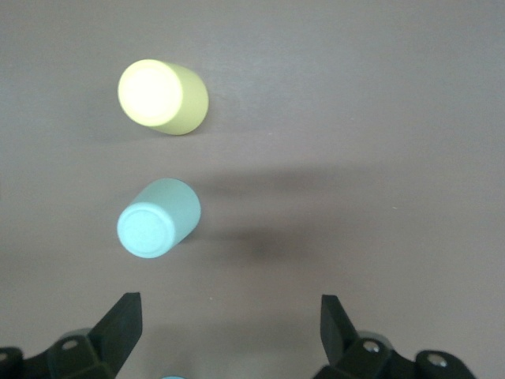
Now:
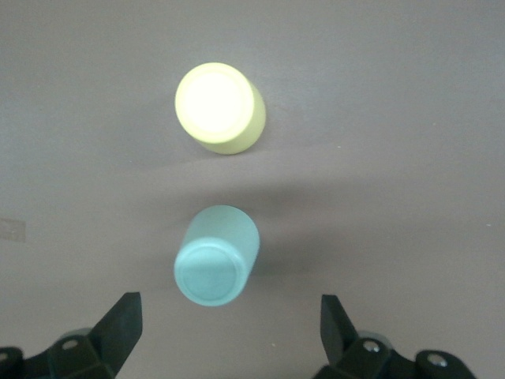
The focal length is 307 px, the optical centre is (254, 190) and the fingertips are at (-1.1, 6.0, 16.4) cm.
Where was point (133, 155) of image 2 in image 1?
[94, 130]
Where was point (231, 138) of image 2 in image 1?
[164, 122]
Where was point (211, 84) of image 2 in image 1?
[146, 77]
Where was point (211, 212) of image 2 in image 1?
[158, 184]
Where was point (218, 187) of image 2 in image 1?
[167, 162]
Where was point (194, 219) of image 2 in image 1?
[145, 188]
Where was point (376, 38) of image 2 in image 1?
[306, 40]
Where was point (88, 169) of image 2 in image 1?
[55, 141]
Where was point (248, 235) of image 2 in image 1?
[186, 205]
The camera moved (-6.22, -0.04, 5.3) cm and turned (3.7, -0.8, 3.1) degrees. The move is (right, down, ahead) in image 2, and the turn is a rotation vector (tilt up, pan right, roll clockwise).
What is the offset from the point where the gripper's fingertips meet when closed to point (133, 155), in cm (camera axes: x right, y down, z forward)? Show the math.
In image 1: (94, 130)
Lens distortion: small
Corrected for the turn = (94, 130) rotated by (-3.7, 0.8, -3.1) degrees = (98, 159)
Parallax in x = 98 − 133 = -35 px
Pixels from centre = 98 − 254 = -156 px
Depth = (focal length × move right − pixels from centre × move ahead) / parallax = (307 × (-6.22) − (-156) × 5.3) / (-35) = (-1909.54 − (-826.8)) / (-35) = -1082.74 / (-35) = 30.9 cm
Right of the camera = (x − centre x) × depth / focal length = (133 − 254) × 30.9 / 307 = -12.2 cm
Down from the camera = (y − centre y) × depth / focal length = (155 − 190) × 30.9 / 307 = -3.5 cm
From the fingertips = (right, down, depth) − fingertips = (-12.2, -3.5, 30.9) − (-1.1, 6.0, 16.4) = (-11.1, -9.5, 14.5) cm
Is that point where the fingertips would close? no
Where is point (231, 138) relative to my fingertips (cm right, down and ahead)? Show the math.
In image 1: (164, 122)
Lens distortion: small
Corrected for the turn = (164, 122) rotated by (-3.7, 0.8, -3.1) degrees = (167, 148)
Parallax in x = 167 − 231 = -64 px
Pixels from centre = 167 − 254 = -87 px
Depth = (focal length × move right − pixels from centre × move ahead) / parallax = (307 × (-6.22) − (-87) × 5.3) / (-64) = (-1909.54 − (-461.1)) / (-64) = -1448.44 / (-64) = 22.6 cm
Right of the camera = (x − centre x) × depth / focal length = (231 − 254) × 22.6 / 307 = -1.7 cm
Down from the camera = (y − centre y) × depth / focal length = (138 − 190) × 22.6 / 307 = -3.8 cm
From the fingertips = (right, down, depth) − fingertips = (-1.7, -3.8, 22.6) − (-1.1, 6.0, 16.4) = (-0.6, -9.8, 6.2) cm
Is that point where the fingertips would close? no
